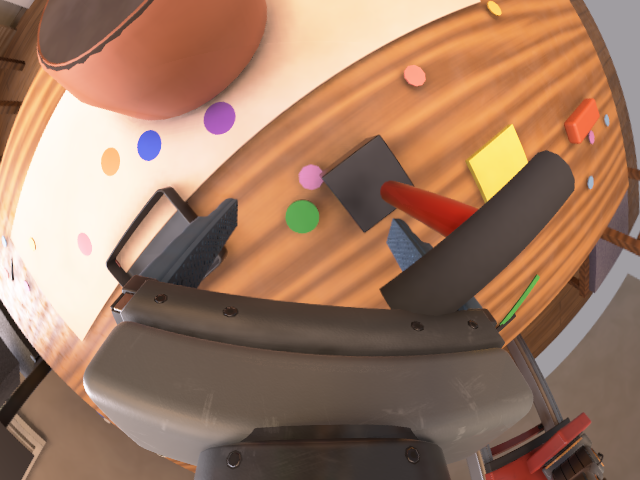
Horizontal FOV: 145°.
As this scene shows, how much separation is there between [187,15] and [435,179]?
1.145 feet

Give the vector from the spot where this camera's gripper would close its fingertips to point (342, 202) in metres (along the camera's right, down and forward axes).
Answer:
(0.029, -0.025, 0.064)

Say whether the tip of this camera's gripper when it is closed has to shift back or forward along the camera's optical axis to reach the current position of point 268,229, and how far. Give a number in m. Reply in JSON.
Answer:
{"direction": "forward", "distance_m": 0.129}

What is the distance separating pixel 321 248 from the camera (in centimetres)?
35.0

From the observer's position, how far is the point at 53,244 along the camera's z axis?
0.30m

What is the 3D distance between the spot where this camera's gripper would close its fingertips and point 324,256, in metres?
0.15

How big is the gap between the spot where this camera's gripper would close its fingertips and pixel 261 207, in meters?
0.14

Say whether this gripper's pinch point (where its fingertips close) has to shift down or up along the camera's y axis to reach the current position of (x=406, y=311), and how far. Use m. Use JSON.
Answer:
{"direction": "down", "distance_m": 0.040}

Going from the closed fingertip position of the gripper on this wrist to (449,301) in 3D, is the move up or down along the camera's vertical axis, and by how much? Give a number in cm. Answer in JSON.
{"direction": "down", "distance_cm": 3.7}

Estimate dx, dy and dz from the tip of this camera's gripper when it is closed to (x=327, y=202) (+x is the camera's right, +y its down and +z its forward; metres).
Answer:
(0.014, -0.034, 0.123)

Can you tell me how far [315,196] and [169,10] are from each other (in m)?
0.27

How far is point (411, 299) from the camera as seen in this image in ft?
0.27

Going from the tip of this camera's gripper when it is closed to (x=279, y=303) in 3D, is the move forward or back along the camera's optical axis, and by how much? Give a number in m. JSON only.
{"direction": "back", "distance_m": 0.131}

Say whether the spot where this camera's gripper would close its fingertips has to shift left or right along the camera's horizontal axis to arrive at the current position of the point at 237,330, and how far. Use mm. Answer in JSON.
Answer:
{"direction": "left", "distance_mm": 18}

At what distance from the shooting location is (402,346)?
66 millimetres

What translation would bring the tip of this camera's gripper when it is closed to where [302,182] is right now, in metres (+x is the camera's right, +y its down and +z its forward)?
(-0.018, -0.056, 0.102)

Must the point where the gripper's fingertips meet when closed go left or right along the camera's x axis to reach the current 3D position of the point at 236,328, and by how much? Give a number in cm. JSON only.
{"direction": "left", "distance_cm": 1.9}

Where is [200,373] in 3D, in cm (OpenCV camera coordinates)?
(-2.7, 3.1, 4.8)

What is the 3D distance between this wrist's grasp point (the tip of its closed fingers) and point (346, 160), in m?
0.09

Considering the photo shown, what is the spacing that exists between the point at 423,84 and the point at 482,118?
11.1 centimetres
